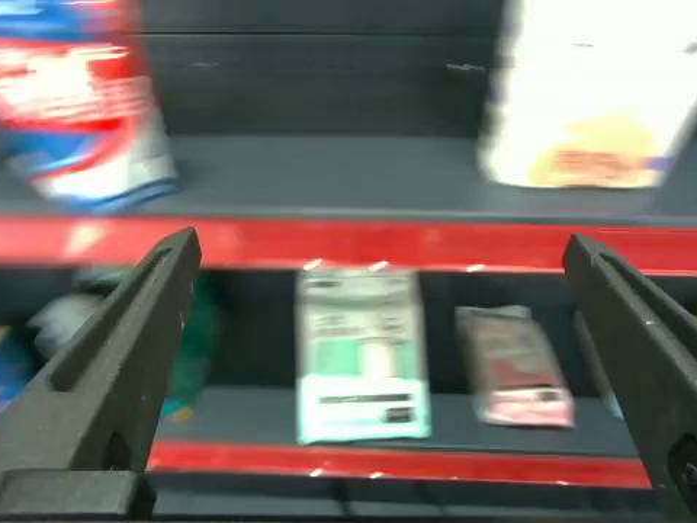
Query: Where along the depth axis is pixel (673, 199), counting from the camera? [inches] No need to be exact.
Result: 16 in
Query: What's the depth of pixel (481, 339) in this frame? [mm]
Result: 757 mm
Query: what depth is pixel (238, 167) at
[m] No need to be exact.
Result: 0.46 m
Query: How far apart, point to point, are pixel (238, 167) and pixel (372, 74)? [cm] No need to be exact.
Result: 26 cm
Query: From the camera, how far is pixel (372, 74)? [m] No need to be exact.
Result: 0.63 m
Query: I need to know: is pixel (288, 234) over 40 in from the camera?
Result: no
